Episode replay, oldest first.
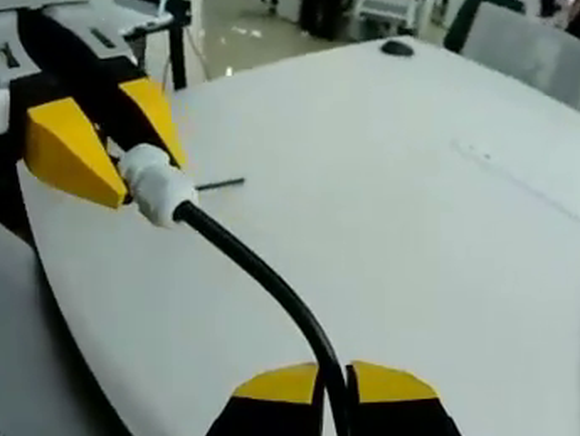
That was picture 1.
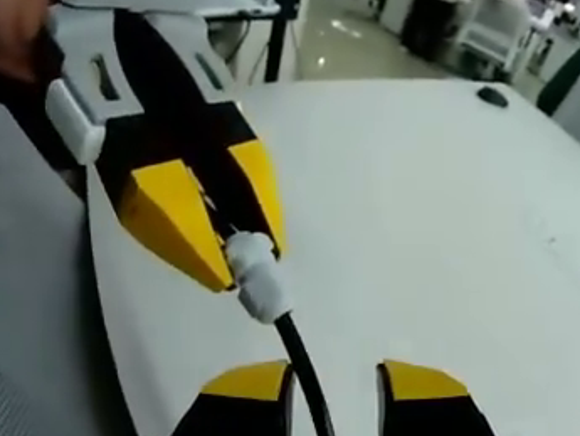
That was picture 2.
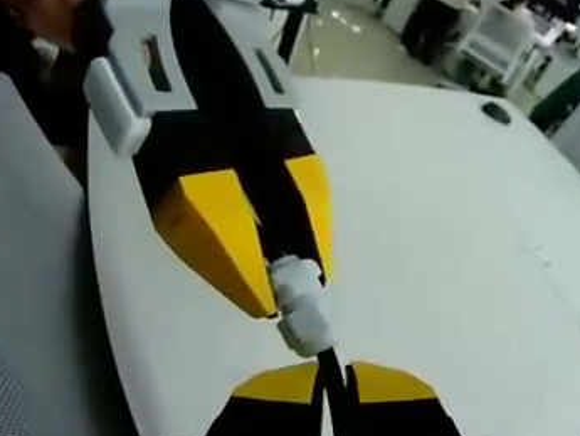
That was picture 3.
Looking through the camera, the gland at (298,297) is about 110 mm away.
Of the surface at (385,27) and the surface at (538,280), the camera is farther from the surface at (385,27).
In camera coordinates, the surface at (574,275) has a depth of 480 mm.
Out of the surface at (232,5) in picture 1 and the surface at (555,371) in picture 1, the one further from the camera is the surface at (232,5) in picture 1.
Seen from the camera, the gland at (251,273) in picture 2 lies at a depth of 120 mm.
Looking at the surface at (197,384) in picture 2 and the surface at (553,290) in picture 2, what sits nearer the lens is the surface at (197,384) in picture 2.
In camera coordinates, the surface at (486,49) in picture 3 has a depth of 2279 mm.
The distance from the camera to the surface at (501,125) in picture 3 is 819 mm.
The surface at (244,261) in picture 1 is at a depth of 113 mm.
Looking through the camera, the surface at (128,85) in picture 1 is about 136 mm away.
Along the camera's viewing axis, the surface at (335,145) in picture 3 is 515 mm out.
